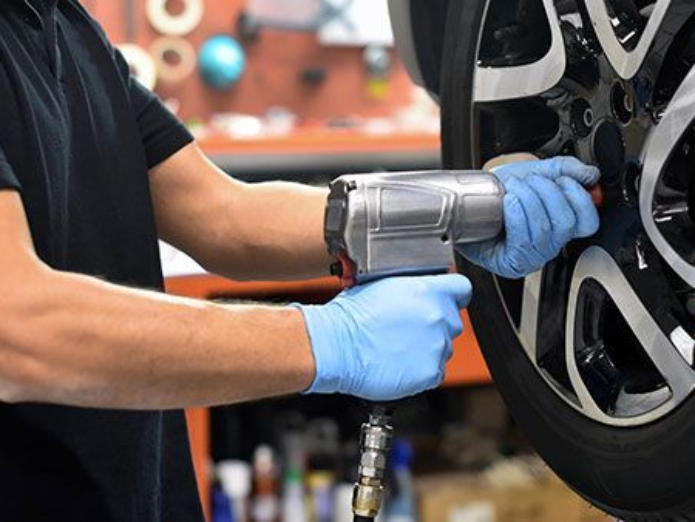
distance from the blue nitrile glove at x=386, y=335 to the spot at pixel x=527, y=23 ... 0.28 m.
the spot at pixel x=579, y=136 → the spot at pixel x=569, y=371 length ... 0.18 m.
camera range to the spot at pixel x=579, y=136 ... 1.37 m.
the blue nitrile glove at x=386, y=335 range from camera ... 1.33 m.
distance from camera to the spot at pixel x=569, y=371 ... 1.38 m.
depth at the spot at pixel x=303, y=329 ... 1.32 m.
